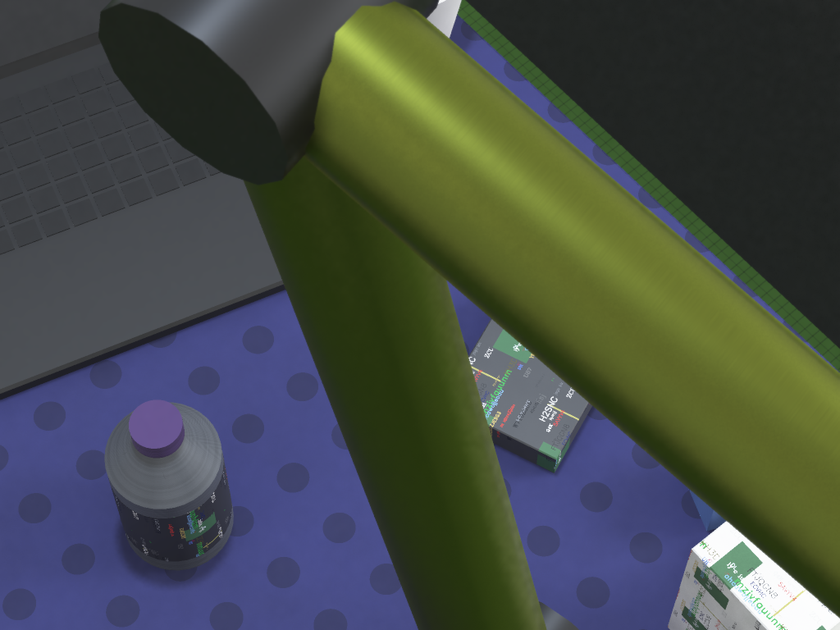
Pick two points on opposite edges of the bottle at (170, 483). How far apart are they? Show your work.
Real size ~ 6.6 cm
Edge pixels: (115, 500), (225, 468)
Apparent size = sqrt((225 - 115)**2 + (500 - 468)**2) = 115 px
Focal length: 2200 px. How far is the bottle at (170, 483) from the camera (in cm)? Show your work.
Depth = focal length * real size / apparent size = 2200 * 6.6 / 115 = 126.3 cm
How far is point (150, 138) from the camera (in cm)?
146.0
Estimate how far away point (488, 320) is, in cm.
141.2
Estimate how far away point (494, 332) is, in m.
1.383
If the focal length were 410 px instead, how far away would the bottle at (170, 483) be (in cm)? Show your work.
Depth = focal length * real size / apparent size = 410 * 6.6 / 115 = 23.5 cm
